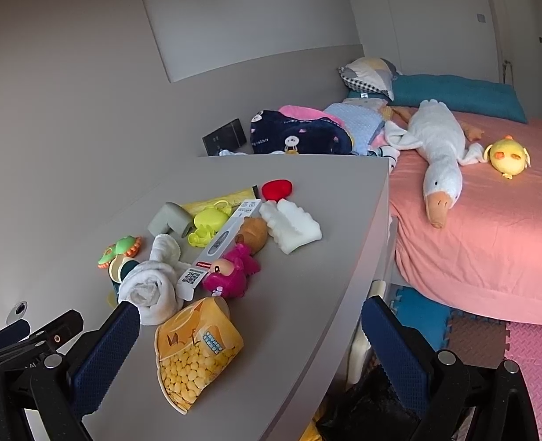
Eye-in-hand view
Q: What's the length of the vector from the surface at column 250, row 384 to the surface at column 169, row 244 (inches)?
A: Best guess: 8.0 inches.
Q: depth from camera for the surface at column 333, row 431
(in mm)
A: Estimated at 549 millimeters.
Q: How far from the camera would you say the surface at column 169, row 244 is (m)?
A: I'd say 0.326 meters.
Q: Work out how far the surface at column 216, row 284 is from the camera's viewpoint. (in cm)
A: That's 25.3 centimeters.
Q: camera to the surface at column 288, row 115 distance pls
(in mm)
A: Depth: 789 millimeters.
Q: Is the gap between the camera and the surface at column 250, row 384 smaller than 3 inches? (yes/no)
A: No.
